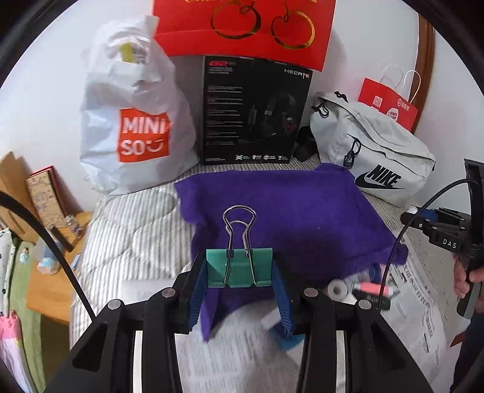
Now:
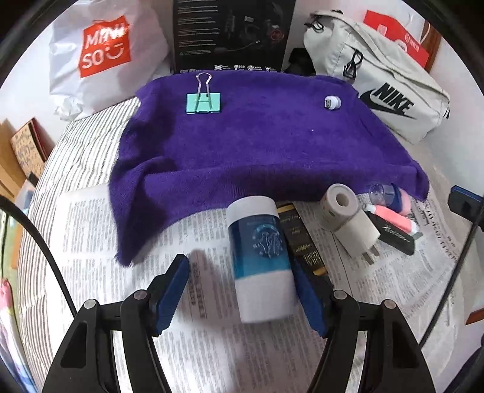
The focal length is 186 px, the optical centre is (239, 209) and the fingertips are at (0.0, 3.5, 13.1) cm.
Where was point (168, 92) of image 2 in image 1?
[205, 191]
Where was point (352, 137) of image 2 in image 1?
[349, 227]
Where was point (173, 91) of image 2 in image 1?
[208, 190]
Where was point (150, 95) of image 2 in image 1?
[192, 198]
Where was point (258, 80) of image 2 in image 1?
[276, 179]
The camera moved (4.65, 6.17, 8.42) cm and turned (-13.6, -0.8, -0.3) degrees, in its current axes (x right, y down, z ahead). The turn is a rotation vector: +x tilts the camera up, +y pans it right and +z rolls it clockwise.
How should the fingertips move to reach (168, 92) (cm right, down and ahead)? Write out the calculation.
Same point in image 1: (205, 191)
Lens distortion: too large to triangulate
Estimated depth ~ 20.2 cm
Right of the camera ~ -9.7 cm
Down from the camera ~ -16.0 cm
From the fingertips = (right, down, depth) - fingertips = (-9.7, -16.0, 20.2) - (0.0, 3.5, 13.1) = (-9.7, -19.5, 7.1) cm
Between the fingers? no
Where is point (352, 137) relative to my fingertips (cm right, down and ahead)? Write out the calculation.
Same point in image 1: (349, 227)
Lens distortion: too large to triangulate
Estimated depth ~ 21.4 cm
Right of the camera ~ 16.1 cm
Down from the camera ~ -10.3 cm
From the fingertips = (right, down, depth) - fingertips = (16.1, -10.3, 21.4) - (0.0, 3.5, 13.1) = (16.1, -13.8, 8.3) cm
Between the fingers? no
